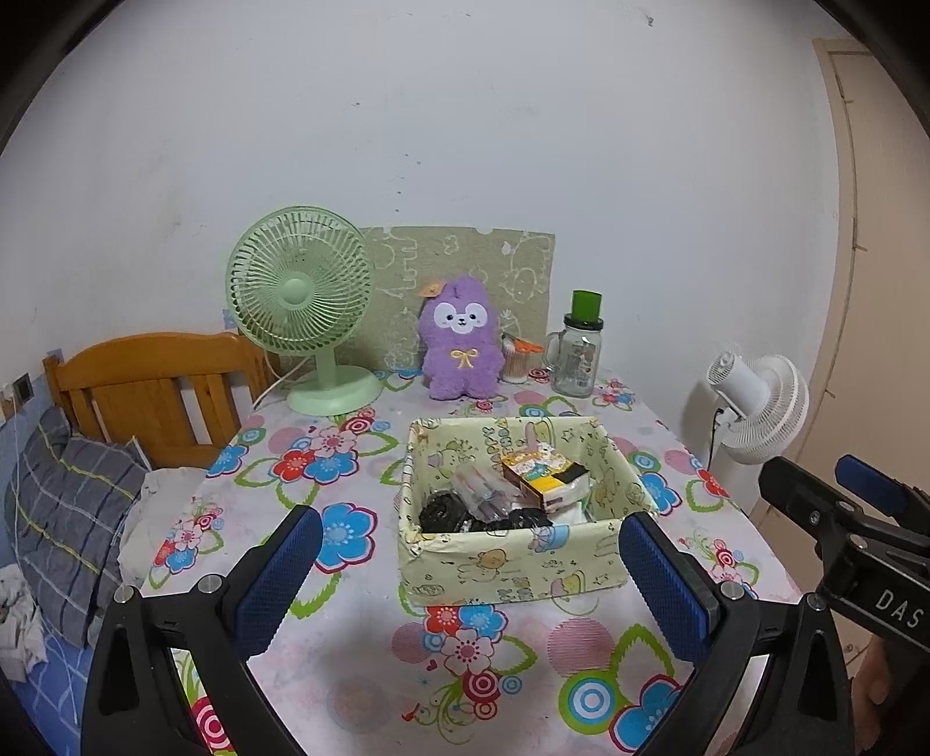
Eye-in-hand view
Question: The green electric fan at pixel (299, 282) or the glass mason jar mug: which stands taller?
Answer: The green electric fan.

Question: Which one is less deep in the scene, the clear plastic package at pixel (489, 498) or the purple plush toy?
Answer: The clear plastic package.

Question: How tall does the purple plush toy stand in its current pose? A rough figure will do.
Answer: 0.16 m.

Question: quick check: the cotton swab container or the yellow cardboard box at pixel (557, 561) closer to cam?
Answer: The yellow cardboard box.

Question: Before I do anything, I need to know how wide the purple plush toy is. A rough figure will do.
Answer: 0.12 m.

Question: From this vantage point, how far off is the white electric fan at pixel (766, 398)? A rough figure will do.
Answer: 0.61 m.

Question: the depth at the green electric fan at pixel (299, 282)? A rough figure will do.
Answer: 0.40 m.

